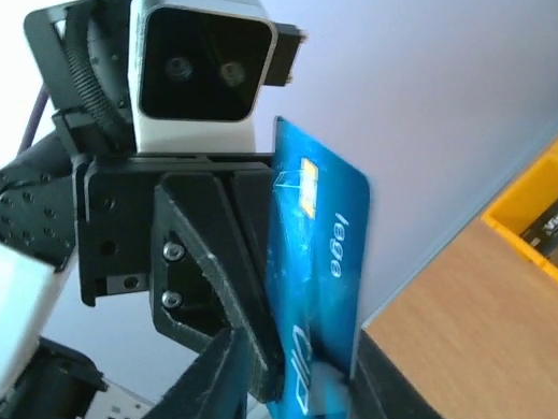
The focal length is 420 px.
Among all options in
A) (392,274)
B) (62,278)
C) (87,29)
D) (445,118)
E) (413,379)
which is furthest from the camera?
(392,274)

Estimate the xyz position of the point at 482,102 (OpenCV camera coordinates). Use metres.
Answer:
(0.329, -0.173, 0.670)

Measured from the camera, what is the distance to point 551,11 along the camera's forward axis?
2.071ft

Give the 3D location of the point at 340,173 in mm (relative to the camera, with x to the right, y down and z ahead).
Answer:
(11, -6, 73)

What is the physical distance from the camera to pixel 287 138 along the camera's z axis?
9.6 centimetres

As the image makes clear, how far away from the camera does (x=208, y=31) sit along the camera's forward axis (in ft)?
0.440

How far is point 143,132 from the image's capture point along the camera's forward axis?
0.162 m

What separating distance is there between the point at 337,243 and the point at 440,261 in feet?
2.091

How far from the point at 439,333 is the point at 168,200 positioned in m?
0.534

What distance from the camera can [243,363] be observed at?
0.093m

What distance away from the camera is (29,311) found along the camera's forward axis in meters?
0.296

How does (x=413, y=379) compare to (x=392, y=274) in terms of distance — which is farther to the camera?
(x=392, y=274)

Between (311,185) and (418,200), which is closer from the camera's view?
(311,185)

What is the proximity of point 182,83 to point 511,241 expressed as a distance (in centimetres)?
45.4

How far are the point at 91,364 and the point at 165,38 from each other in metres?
0.395

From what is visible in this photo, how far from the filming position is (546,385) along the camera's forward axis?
43.0cm

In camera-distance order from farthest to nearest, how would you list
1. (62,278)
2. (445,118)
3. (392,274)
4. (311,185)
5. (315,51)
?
(392,274) → (445,118) → (315,51) → (62,278) → (311,185)

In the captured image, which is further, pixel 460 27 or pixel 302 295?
pixel 460 27

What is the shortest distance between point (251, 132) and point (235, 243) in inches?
2.49

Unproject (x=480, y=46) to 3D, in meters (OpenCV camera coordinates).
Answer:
(0.312, -0.253, 0.638)

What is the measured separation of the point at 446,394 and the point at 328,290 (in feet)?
1.698

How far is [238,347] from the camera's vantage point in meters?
0.084

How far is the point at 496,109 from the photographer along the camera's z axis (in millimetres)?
677
